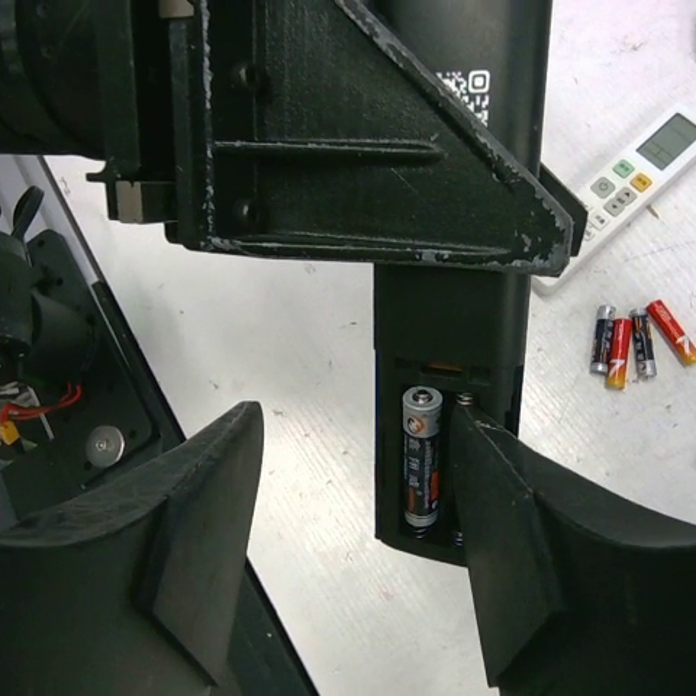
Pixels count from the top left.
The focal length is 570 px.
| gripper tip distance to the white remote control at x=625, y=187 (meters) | 0.289 |
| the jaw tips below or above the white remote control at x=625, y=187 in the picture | below |
